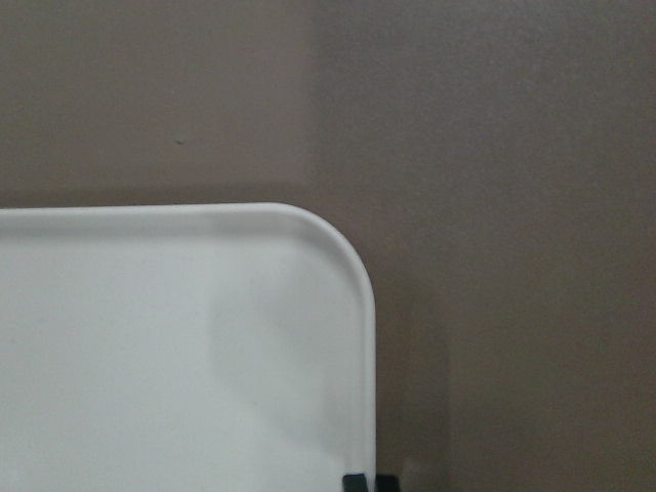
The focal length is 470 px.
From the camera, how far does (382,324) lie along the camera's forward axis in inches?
6.51

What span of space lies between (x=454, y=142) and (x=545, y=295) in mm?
58

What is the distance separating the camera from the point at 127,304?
165mm

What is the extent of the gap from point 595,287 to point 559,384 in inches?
1.32

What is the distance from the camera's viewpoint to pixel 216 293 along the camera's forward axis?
16.1cm

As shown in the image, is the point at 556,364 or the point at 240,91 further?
the point at 240,91

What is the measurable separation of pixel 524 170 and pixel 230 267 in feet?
0.333

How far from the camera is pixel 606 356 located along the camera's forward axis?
14.9 centimetres

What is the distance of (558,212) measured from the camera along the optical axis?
0.494 feet

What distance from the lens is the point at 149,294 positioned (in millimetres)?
164

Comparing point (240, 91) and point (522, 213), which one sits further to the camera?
point (240, 91)

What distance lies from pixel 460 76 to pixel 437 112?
0.013 metres

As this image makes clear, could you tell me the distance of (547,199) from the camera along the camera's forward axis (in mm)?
151

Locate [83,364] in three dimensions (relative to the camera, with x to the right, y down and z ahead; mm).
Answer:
(-86, 42, 166)

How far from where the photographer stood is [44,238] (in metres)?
0.171

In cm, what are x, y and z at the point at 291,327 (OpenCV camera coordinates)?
(-1.3, 2.8, 15.8)

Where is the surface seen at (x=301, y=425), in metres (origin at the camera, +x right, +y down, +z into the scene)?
(-0.009, 0.060, 0.156)

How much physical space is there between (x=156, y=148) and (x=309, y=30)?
73mm

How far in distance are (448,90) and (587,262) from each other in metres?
0.071

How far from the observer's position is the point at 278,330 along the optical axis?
158 mm
